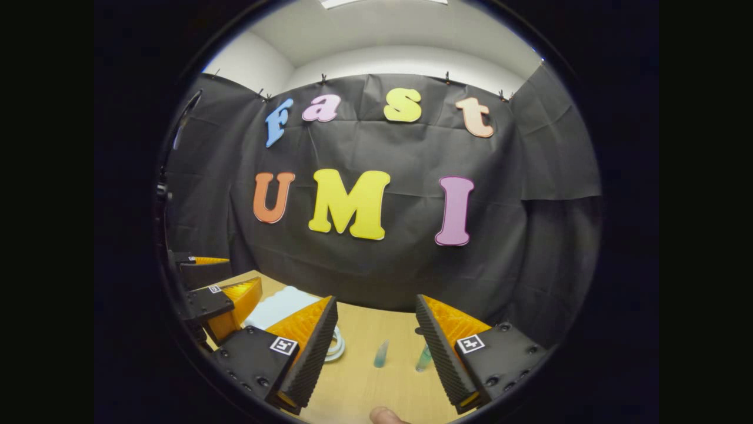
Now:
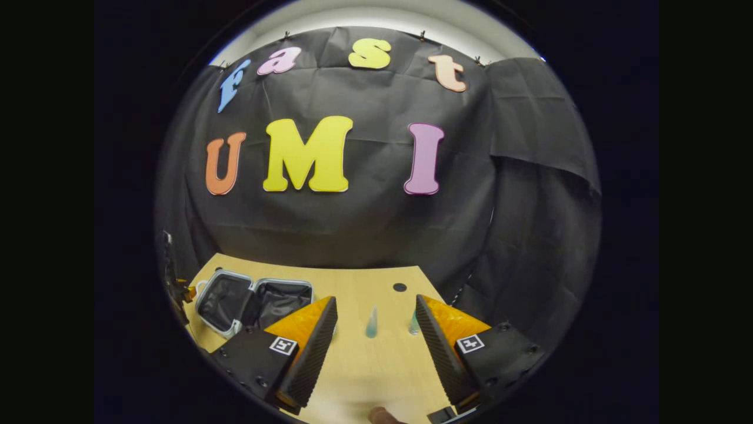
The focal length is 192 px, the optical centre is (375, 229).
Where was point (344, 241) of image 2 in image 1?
[377, 284]
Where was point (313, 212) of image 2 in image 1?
[352, 255]
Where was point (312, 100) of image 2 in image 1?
[354, 153]
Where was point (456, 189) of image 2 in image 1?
[488, 239]
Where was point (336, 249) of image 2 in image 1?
[368, 290]
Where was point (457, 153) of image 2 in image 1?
[490, 203]
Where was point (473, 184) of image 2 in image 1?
[505, 233]
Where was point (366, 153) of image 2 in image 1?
[402, 206]
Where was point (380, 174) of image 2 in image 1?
[414, 226]
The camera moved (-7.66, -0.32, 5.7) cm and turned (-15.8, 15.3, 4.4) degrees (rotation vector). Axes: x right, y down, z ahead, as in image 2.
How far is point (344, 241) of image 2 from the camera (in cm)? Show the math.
Match in image 1: (377, 284)
Lens distortion: too large to triangulate
Estimated depth ≈ 78.1 cm
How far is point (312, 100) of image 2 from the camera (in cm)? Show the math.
Match in image 1: (354, 153)
Lens distortion: too large to triangulate
Estimated depth ≈ 55.1 cm
